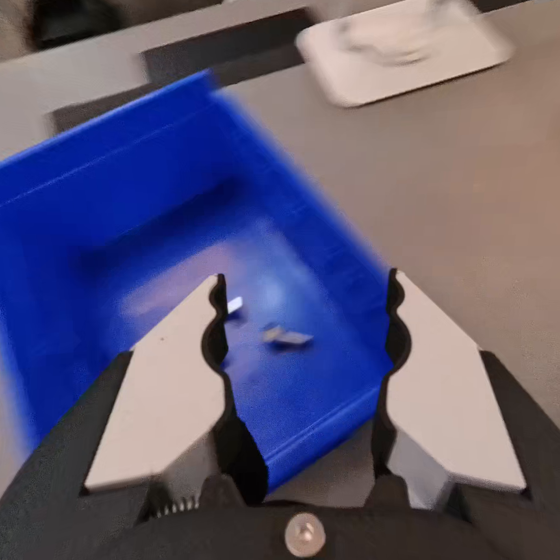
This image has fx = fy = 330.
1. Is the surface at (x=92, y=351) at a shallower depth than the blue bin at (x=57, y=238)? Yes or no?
yes
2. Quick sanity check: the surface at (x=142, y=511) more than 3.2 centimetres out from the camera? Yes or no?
yes
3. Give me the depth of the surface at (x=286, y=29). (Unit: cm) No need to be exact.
approximately 49 centimetres
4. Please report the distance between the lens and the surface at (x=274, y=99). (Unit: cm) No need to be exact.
approximately 43 centimetres
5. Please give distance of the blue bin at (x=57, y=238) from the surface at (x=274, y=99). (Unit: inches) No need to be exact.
approximately 11 inches
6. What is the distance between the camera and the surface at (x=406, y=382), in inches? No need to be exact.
approximately 3 inches
